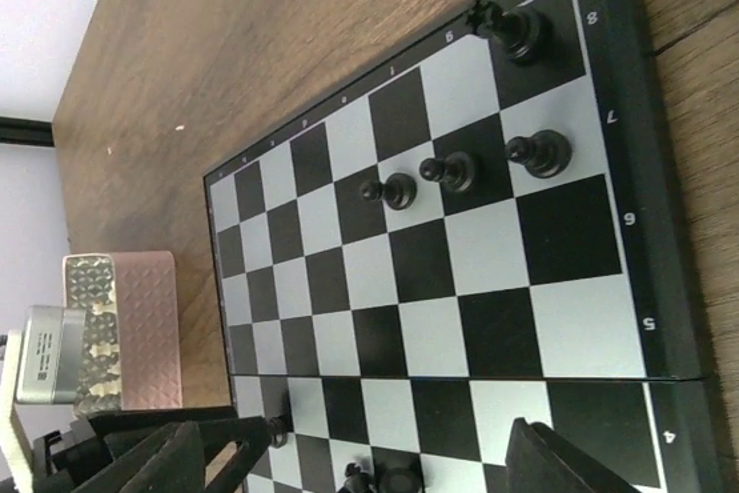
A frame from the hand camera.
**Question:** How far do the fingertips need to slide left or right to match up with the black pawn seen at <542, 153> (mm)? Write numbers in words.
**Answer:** Fifty-nine millimetres to the right.

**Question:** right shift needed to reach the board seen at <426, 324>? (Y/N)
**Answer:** Y.

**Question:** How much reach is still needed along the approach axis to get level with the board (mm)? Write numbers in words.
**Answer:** One hundred fifteen millimetres.

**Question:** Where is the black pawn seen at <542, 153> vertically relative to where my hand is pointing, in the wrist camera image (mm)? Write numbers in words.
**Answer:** Thirty-five millimetres up.

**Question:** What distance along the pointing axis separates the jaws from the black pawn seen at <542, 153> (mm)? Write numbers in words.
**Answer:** Ninety-three millimetres.

